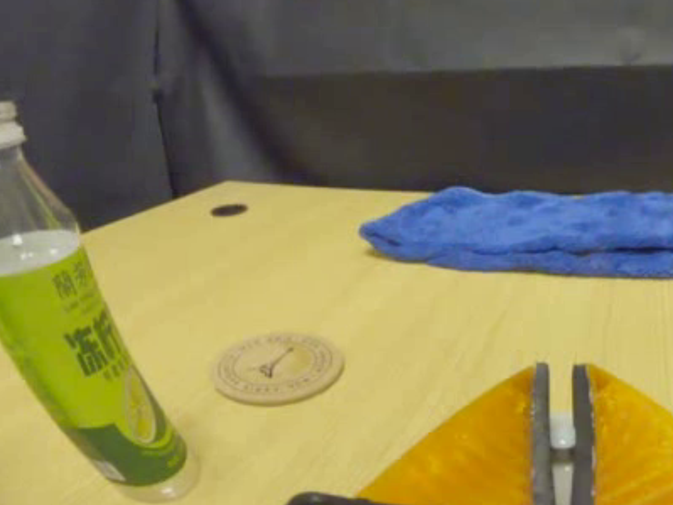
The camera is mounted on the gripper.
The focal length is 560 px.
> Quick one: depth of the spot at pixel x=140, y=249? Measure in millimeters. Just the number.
660
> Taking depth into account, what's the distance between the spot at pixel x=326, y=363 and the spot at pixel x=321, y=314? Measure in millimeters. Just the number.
86
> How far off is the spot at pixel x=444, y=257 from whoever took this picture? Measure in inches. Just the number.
20.0
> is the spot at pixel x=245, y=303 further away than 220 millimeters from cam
Yep
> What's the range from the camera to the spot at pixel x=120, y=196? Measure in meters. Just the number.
1.032
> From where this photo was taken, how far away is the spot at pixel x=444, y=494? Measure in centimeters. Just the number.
9.8
